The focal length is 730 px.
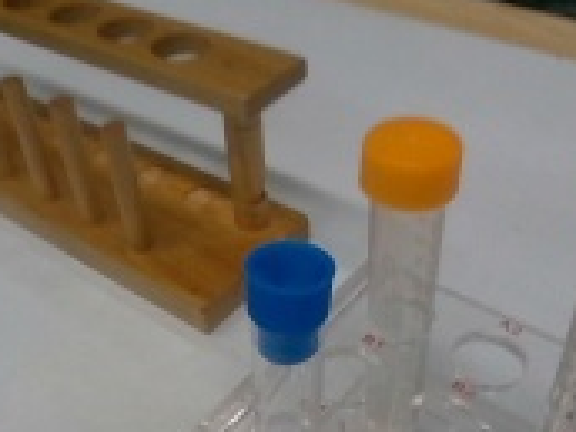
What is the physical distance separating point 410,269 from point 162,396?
0.406ft

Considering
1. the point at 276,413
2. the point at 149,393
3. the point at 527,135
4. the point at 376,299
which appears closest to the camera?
the point at 276,413

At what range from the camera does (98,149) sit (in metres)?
0.35

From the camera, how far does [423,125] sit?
0.520ft

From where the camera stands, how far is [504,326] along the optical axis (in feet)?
0.60

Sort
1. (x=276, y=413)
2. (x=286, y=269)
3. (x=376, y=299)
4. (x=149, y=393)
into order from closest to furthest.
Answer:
1. (x=286, y=269)
2. (x=276, y=413)
3. (x=376, y=299)
4. (x=149, y=393)

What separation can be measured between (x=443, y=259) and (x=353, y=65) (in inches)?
6.94

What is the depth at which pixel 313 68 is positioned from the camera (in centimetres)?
44.5

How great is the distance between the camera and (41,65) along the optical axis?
0.46m

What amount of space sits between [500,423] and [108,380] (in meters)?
0.15

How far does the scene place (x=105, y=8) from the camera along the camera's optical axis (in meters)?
0.31

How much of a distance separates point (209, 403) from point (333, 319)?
8.8cm

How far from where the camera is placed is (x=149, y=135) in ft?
1.28

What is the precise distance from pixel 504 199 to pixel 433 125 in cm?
19.2

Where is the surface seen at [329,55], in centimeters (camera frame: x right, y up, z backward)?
(2.5, 9.7, -45.6)

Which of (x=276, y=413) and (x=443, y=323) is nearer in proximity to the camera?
(x=276, y=413)

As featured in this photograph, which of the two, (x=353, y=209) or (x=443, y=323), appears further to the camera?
(x=353, y=209)

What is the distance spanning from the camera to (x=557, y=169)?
354 millimetres

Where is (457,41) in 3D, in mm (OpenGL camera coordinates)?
(103, 105, -464)

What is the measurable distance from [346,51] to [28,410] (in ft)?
0.97

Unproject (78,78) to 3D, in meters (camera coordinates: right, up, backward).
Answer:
(-0.128, 0.083, -0.445)

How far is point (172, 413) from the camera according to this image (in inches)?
9.70

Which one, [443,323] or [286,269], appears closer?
[286,269]
